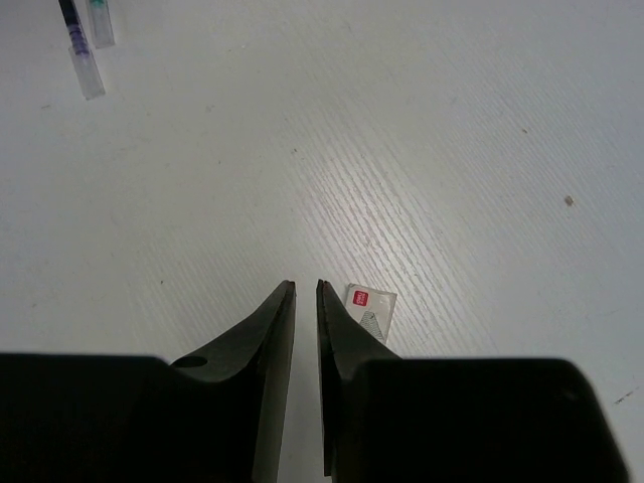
Q1. Work out how far pixel column 279, row 256 is from the camera's viewpoint. Measure in centimeters. Format: JSON
A1. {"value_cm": 26.3}

Q2. Work out how far pixel column 394, row 125 is from the camera's viewpoint. Measure in centimeters. Format: JSON
A2. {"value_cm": 27.3}

Q3. Work out how far pixel column 453, row 115 is from the camera's viewpoint. Measure in centimeters. Format: JSON
A3. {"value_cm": 27.3}

Q4. Work out how far pixel column 300, row 465 is from the camera's viewpoint. Measure in centimeters. Format: JSON
A4. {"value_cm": 24.3}

Q5. Work out how far pixel column 567, row 193 is from the camera's viewpoint. Measure in centimeters. Format: JSON
A5. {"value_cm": 26.1}

Q6. Work out how far pixel column 622, row 441 is from the camera's viewpoint. Measure in centimeters. Format: JSON
A6. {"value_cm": 23.7}

